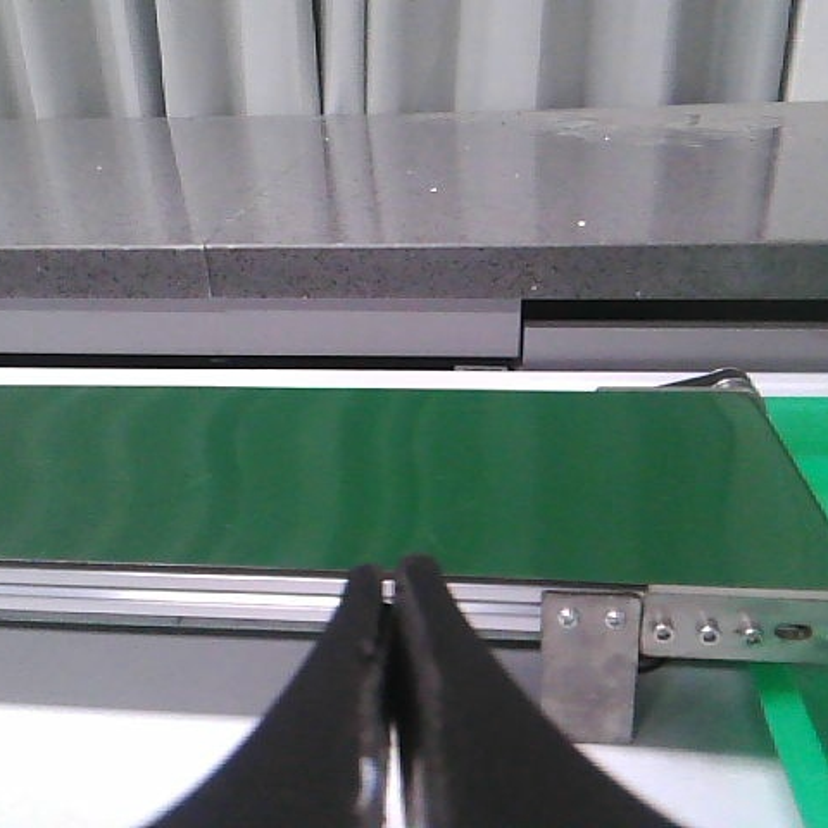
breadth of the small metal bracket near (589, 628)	0.032 m.
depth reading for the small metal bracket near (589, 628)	0.293 m.
